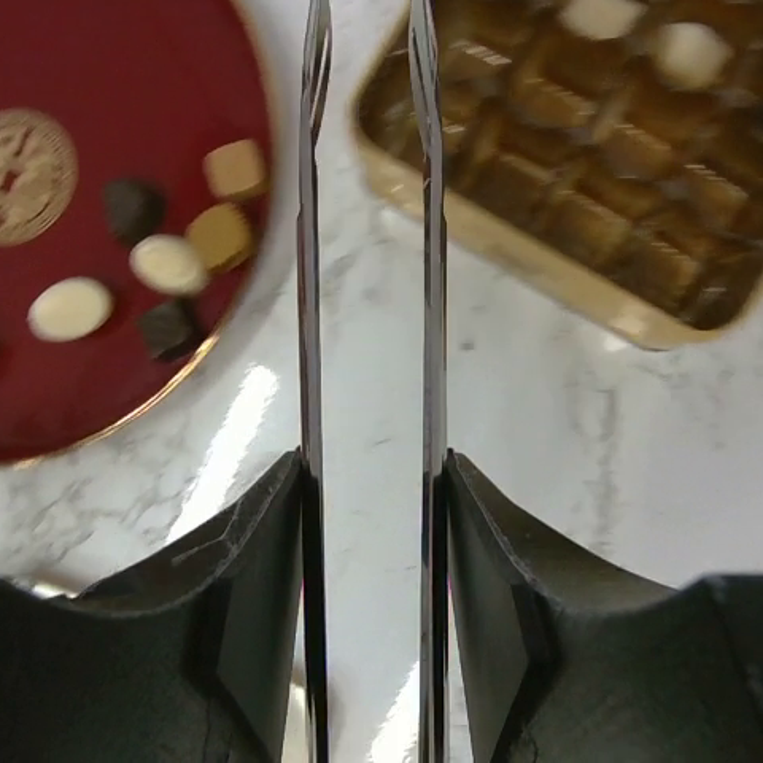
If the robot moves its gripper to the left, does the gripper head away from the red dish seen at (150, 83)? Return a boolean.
False
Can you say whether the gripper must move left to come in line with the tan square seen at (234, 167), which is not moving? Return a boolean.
True
